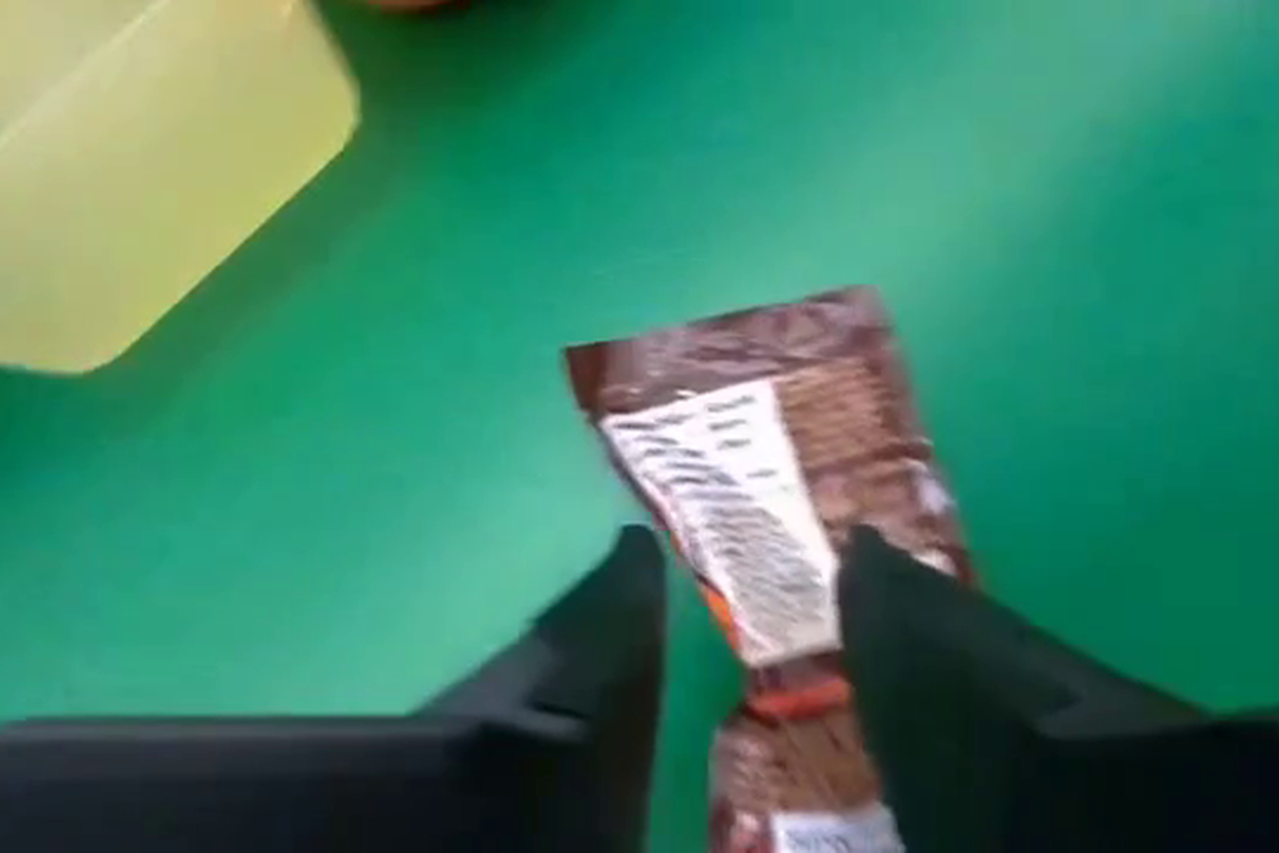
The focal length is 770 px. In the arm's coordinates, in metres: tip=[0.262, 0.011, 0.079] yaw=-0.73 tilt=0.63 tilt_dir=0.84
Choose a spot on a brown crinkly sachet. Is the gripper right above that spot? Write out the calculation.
Brown crinkly sachet: pixel (747, 403)
Spot straight below the gripper: (726, 596)
Gap right in the image ≈ 0.005 m
Gap up in the image ≈ 0.044 m
Image right, in the arm's axes = (cos(yaw), sin(yaw)) = (cos(-0.73), sin(-0.73)) = (0.745, -0.667)
Image up, in the arm's axes = (-sin(yaw), cos(yaw)) = (0.667, 0.745)
Move = gap right × image right + gap up × image up = 0.005 × (0.745, -0.667) + 0.044 × (0.667, 0.745) = (0.033, 0.029) m
Target = tip + move = (0.262, 0.011) + (0.033, 0.029) = (0.295, 0.040) m
Length of the move = √(0.033² + 0.029²) = 0.044 m
Lined up (within 0.02 m)? 0.044 ≥ 0.02, so no
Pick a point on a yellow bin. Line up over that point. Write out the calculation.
Yellow bin: pixel (131, 122)
Spot straight below the gripper: (726, 596)
Gap right in the image ≈ -0.122 m
Gap up in the image ≈ 0.092 m
Image right, in the arm's axes = (cos(yaw), sin(yaw)) = (cos(-0.73), sin(-0.73)) = (0.745, -0.667)
Image up, in the arm's axes = (-sin(yaw), cos(yaw)) = (0.667, 0.745)
Move = gap right × image right + gap up × image up = -0.122 × (0.745, -0.667) + 0.092 × (0.667, 0.745) = (-0.030, 0.150) m
Target = tip + move = (0.262, 0.011) + (-0.030, 0.150) = (0.232, 0.161) m
Length of the move = √((-0.030)² + 0.150²) = 0.153 m
Lined up to begin with (within 0.02 m)? 0.153 ≥ 0.02, so no
